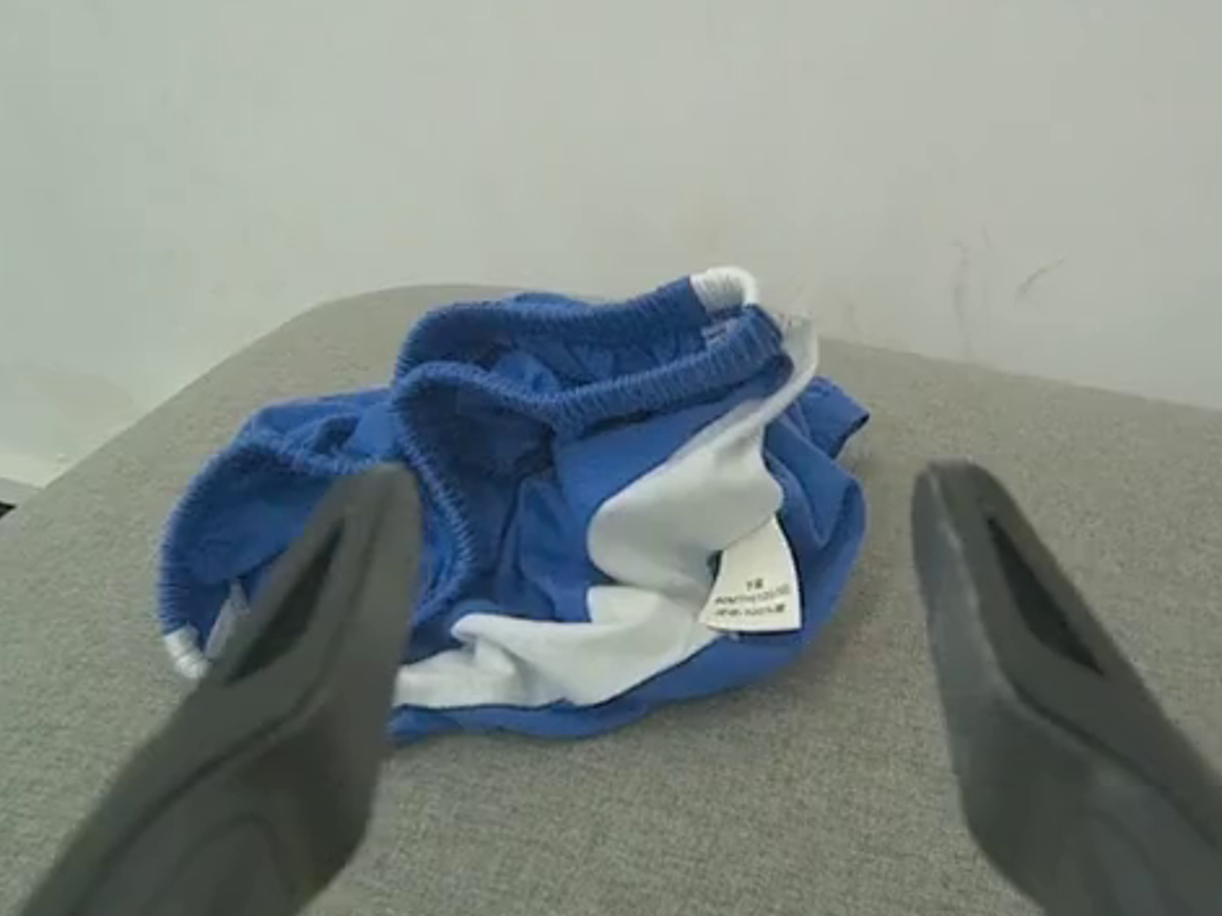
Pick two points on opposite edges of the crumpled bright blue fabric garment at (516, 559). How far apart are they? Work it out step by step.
Actual span ≈ 10.9 cm
Edges: (489, 303), (536, 736)
Apparent span = √((536 − 489)² + (736 − 303)²) = 436 px
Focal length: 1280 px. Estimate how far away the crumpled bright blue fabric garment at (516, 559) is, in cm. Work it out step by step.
Depth = focal length × actual span / apparent span = 1280 × 10.9 / 436 = 32.0 cm
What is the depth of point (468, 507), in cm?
32.2
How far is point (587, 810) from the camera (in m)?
0.296
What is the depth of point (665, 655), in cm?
30.5
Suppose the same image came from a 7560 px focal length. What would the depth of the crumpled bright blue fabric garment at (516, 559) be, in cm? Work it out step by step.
Depth = focal length × actual span / apparent span = 7560 × 10.9 / 436 = 189.0 cm
